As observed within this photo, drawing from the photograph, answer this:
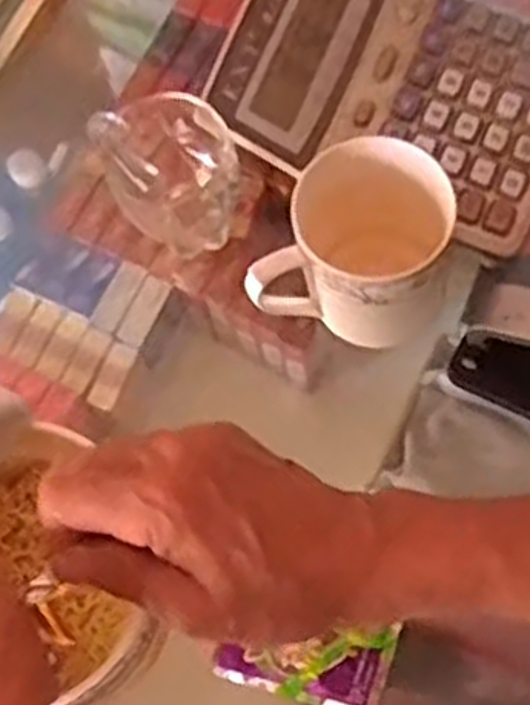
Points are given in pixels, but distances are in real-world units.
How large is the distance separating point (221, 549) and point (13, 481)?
0.581 feet

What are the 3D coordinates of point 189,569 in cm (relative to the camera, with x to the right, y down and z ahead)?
(-2.8, 8.1, 37.7)

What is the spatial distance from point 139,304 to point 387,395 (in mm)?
220

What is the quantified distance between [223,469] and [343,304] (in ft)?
0.59

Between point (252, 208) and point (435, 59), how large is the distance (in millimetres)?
226

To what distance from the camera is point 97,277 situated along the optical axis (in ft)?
2.66

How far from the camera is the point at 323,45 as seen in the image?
0.62 metres

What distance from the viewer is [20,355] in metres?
0.80

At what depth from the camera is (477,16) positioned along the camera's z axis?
2.047 ft

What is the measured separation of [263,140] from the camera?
0.60m

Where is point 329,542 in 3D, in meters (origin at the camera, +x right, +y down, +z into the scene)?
(0.024, 0.073, 0.381)

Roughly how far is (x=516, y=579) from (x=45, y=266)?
53.5 centimetres

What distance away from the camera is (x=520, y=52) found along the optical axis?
2.038 ft

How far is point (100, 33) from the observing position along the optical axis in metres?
1.45

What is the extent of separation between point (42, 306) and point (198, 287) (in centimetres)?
11.9

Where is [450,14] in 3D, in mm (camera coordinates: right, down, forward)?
(111, -196, 629)

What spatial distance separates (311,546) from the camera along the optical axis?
378 millimetres

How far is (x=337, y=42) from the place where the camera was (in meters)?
0.62
